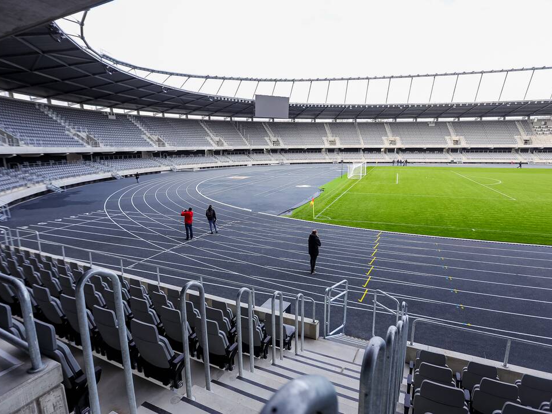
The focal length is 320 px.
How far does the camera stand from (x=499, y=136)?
255 feet

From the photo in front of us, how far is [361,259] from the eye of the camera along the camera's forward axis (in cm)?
1338

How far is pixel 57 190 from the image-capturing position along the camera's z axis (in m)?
30.5

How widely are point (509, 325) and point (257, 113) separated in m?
62.2

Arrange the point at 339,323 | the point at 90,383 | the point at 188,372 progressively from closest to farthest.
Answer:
the point at 90,383
the point at 188,372
the point at 339,323

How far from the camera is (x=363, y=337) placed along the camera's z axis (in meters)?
7.94

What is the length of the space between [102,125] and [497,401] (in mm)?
58249

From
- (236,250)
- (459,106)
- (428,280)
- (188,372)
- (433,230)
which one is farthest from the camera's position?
(459,106)

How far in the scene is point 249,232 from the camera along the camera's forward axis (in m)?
17.4

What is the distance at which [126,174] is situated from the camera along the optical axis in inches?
1830

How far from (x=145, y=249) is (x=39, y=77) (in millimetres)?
33477

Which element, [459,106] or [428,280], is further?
[459,106]

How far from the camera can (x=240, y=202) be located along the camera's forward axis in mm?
26047

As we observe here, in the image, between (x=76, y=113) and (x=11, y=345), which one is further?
(x=76, y=113)

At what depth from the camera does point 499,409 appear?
418 cm

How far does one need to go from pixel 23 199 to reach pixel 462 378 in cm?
3177

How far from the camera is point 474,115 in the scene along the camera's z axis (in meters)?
79.6

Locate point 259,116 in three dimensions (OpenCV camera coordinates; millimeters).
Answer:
(-3539, -18945, 66128)

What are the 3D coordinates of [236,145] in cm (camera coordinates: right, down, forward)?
(-936, -1448, 7407)

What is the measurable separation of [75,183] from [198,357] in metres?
36.6

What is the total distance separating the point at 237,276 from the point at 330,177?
35.6 meters

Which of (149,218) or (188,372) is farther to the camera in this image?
(149,218)

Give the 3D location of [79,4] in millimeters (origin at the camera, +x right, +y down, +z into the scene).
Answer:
(-3177, -3260, 5099)
